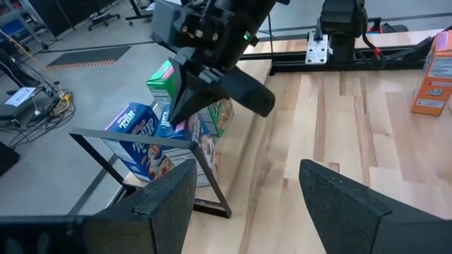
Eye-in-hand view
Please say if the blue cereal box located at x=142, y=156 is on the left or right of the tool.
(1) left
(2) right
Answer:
1
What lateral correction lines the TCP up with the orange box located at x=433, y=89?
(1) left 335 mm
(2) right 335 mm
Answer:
2
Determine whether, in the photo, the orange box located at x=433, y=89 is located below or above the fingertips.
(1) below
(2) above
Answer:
2
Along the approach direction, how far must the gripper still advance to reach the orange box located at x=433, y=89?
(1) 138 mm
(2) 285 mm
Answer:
2
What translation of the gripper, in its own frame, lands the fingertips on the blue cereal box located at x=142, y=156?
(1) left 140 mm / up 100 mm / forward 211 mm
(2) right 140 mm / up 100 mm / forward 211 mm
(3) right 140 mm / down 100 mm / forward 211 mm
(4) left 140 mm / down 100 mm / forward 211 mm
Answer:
4
